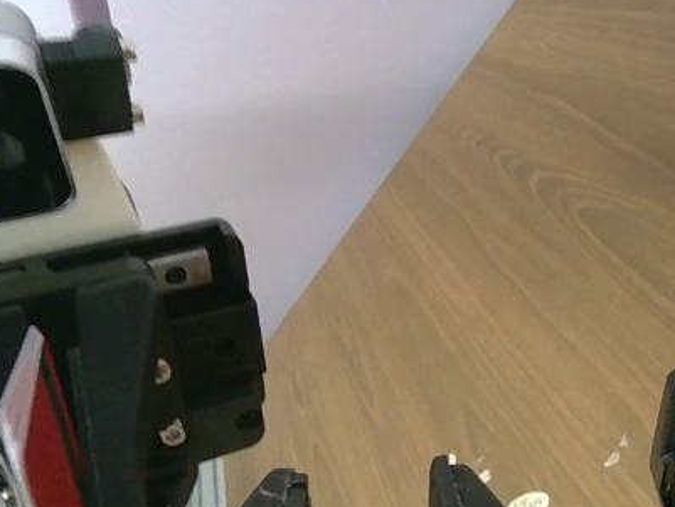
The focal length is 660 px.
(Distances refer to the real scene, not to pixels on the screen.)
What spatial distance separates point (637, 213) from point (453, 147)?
0.25m

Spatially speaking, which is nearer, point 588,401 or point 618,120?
point 588,401

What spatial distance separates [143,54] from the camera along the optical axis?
2.129 ft

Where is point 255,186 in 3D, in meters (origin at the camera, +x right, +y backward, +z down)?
(-0.088, -0.722, -0.072)

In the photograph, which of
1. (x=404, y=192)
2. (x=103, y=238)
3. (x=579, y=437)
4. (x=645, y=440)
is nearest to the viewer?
(x=103, y=238)

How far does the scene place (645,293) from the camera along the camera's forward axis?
341 mm

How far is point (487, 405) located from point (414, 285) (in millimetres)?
160

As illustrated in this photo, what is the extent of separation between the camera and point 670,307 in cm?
32.4

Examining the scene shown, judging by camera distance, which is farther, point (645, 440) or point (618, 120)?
point (618, 120)

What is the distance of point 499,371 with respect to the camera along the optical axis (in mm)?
405

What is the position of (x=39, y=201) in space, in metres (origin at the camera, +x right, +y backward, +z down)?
(-0.067, -0.151, -0.012)

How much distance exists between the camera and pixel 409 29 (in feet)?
2.26

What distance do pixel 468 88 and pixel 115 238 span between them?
1.694ft

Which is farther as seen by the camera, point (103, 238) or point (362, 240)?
point (362, 240)

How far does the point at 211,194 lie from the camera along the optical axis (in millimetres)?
716

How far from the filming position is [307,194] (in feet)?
2.41

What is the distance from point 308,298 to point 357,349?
15.4 cm

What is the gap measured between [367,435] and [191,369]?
0.32 metres

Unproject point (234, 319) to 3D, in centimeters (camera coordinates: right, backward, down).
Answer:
(-3.0, -19.3, 1.9)

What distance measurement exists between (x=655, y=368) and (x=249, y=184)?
0.49 meters

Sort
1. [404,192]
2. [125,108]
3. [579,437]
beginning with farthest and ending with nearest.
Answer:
[404,192], [579,437], [125,108]

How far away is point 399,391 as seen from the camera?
19.03 inches

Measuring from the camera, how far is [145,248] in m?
0.18
